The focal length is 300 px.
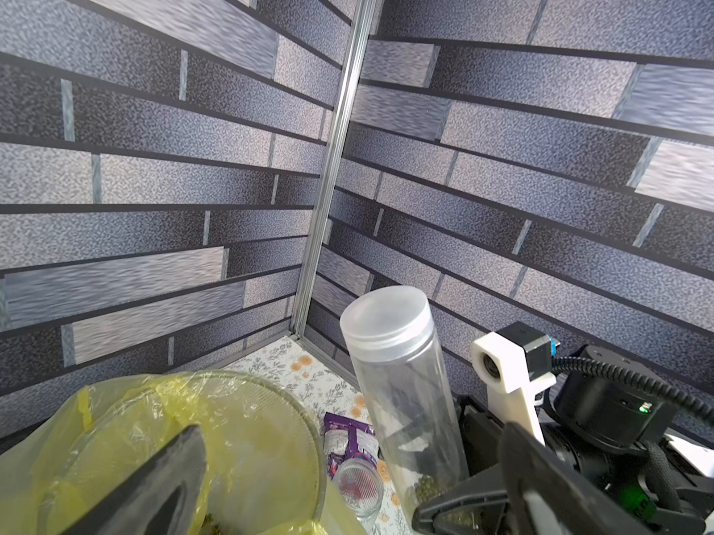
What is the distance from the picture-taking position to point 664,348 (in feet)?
1.770

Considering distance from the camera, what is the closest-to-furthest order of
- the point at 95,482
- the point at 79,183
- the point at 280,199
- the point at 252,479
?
the point at 95,482, the point at 252,479, the point at 79,183, the point at 280,199

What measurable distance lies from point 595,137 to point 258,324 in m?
0.869

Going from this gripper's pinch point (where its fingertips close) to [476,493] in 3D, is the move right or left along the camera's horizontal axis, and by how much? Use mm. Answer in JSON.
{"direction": "right", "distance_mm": 73}

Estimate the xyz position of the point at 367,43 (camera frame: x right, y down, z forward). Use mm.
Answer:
(23, -520, 743)

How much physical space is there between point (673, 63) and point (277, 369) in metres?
0.949

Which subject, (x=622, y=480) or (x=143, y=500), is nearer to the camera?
(x=143, y=500)

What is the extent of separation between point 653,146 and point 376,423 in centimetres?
63.5

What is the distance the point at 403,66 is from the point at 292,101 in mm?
269

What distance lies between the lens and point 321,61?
706 mm

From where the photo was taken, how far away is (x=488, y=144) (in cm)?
63.1

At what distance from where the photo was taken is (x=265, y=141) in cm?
66.5

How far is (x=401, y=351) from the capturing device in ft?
0.506

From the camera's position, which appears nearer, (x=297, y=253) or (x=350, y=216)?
(x=350, y=216)

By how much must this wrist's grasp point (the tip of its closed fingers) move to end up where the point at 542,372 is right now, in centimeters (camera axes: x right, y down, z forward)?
(13.1, 1.9, 11.9)

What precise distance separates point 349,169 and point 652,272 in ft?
2.151

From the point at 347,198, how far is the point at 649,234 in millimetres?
625

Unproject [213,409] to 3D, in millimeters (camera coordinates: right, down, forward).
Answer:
(-177, 163, 364)

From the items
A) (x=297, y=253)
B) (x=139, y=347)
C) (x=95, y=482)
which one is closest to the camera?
(x=95, y=482)

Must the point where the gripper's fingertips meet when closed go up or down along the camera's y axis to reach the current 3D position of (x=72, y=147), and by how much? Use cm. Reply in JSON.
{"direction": "up", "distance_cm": 20.6}

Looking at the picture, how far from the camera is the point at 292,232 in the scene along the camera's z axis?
0.851 meters

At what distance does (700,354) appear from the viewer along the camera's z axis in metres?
0.519

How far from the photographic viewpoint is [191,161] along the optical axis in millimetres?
547

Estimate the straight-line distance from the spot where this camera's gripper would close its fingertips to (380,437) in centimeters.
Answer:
9.8

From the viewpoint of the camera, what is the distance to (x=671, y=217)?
0.508 meters

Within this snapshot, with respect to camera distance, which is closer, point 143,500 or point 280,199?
point 143,500

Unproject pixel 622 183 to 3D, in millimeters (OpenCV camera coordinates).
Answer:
(456, -135, 532)
